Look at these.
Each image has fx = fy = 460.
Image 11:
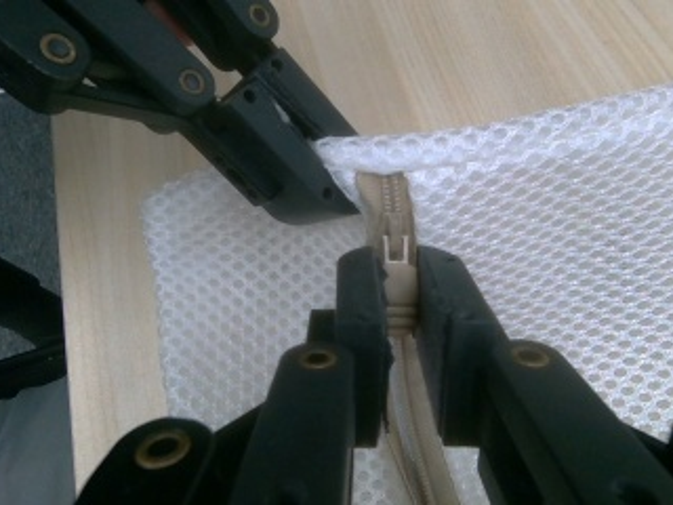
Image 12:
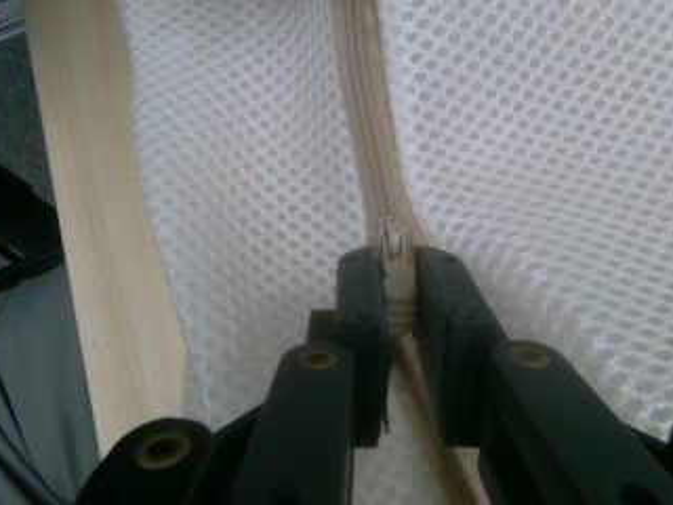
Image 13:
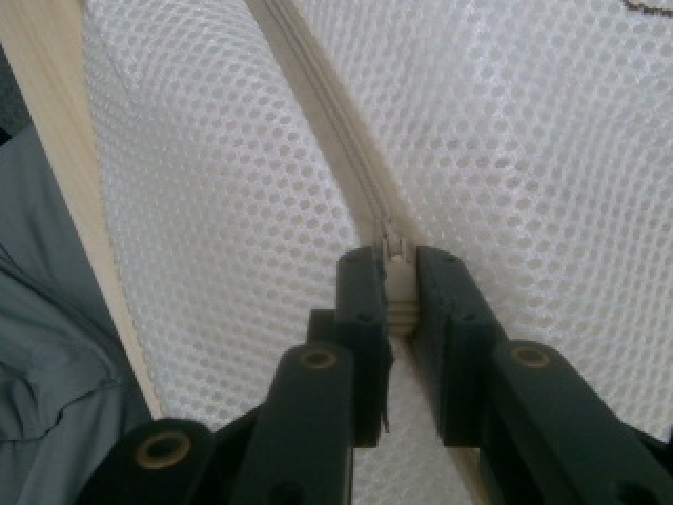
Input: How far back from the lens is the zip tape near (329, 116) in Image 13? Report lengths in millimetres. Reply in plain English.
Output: The depth of the zip tape near (329, 116) in Image 13 is 123 millimetres.
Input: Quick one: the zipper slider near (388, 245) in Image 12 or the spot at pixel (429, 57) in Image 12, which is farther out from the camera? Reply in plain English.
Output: As for the spot at pixel (429, 57) in Image 12 and the zipper slider near (388, 245) in Image 12, the farther away is the spot at pixel (429, 57) in Image 12.
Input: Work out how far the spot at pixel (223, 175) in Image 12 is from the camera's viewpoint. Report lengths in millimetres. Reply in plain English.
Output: Seen from the camera, the spot at pixel (223, 175) in Image 12 lies at a depth of 131 millimetres.
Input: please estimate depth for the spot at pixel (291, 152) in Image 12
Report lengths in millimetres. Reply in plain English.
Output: From the lens, the spot at pixel (291, 152) in Image 12 is about 133 millimetres away.
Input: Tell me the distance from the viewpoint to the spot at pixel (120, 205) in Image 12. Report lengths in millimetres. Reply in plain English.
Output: Looking through the camera, the spot at pixel (120, 205) in Image 12 is about 151 millimetres away.
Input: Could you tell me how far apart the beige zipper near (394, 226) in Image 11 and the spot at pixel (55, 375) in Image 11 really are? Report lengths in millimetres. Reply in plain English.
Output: Taking depth into account, the beige zipper near (394, 226) in Image 11 and the spot at pixel (55, 375) in Image 11 are 298 millimetres apart.
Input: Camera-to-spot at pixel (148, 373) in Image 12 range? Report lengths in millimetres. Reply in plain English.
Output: The distance from the camera to the spot at pixel (148, 373) in Image 12 is 138 millimetres.
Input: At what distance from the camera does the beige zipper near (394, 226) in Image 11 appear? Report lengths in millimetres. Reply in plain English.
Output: The estimated depth of the beige zipper near (394, 226) in Image 11 from the camera is 98 millimetres.
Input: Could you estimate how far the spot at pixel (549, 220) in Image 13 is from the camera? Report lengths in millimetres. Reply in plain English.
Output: The spot at pixel (549, 220) in Image 13 has a depth from the camera of 108 millimetres.
